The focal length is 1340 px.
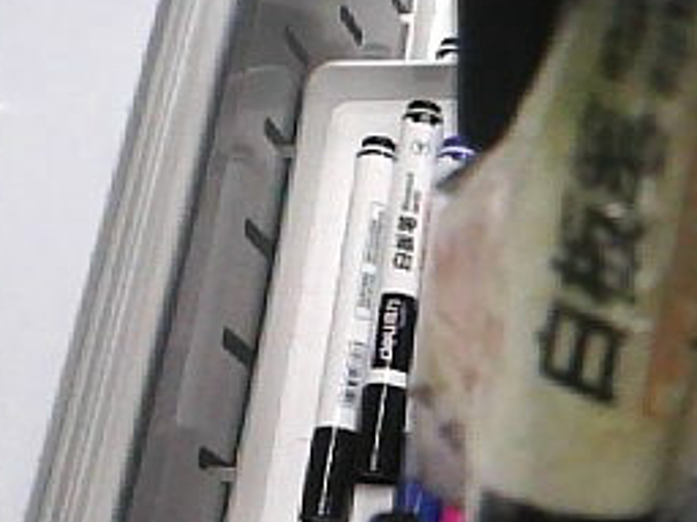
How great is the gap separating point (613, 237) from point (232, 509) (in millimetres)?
354

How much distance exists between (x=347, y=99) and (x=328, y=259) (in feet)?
0.22

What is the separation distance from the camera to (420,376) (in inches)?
4.25

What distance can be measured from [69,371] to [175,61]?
0.08 metres

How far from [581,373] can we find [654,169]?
0.60 inches

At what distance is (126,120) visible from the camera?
1.055 ft

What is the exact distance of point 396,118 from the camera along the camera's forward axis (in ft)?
1.62

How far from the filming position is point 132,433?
0.972ft

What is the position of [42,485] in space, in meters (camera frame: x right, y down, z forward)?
(-0.062, 0.046, 0.288)

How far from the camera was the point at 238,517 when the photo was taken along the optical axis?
431mm

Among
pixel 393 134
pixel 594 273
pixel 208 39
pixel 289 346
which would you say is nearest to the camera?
pixel 594 273

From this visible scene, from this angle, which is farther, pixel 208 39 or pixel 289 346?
pixel 289 346

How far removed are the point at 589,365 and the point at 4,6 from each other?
251 millimetres

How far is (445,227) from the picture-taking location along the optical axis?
105 millimetres

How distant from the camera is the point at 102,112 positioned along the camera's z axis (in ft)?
1.05

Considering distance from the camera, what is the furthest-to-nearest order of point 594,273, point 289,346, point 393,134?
point 393,134
point 289,346
point 594,273

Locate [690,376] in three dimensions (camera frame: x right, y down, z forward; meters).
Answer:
(0.024, 0.008, 0.094)

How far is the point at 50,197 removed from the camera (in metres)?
0.31

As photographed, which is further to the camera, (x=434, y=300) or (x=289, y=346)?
(x=289, y=346)

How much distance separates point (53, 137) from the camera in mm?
312

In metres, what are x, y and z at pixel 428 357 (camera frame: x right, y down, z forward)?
(0.006, 0.008, 0.107)

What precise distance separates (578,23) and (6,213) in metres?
0.23
